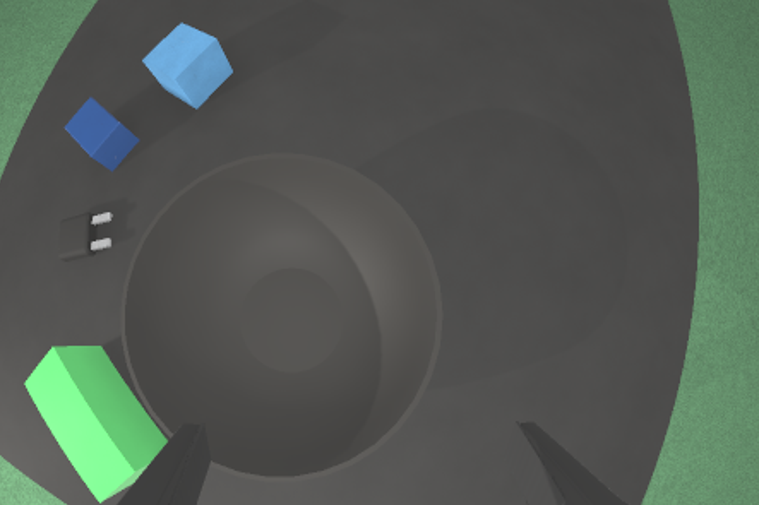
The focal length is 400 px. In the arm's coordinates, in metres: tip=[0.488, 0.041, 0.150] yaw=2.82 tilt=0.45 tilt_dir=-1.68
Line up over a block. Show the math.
Block: pixel (95, 418)
Where the gripper would land: (363, 377)
Gap right in the image ≈ -0.167 m
Gap up in the image ≈ -0.033 m
Image right, in the arm's axes = (cos(yaw), sin(yaw)) = (cos(2.82), sin(2.82)) = (-0.949, 0.316)
Image up, in the arm's axes = (-sin(yaw), cos(yaw)) = (-0.316, -0.949)
Move = gap right × image right + gap up × image up = -0.167 × (-0.949, 0.316) + (-0.033) × (-0.316, -0.949) = (0.169, -0.021) m
Target = tip + move = (0.488, 0.041) + (0.169, -0.021) = (0.657, 0.020) m
Distance to move = √(0.169² + (-0.021)²) = 0.170 m
Already lined up (within 0.02 m)? 0.170 ≥ 0.02, so no
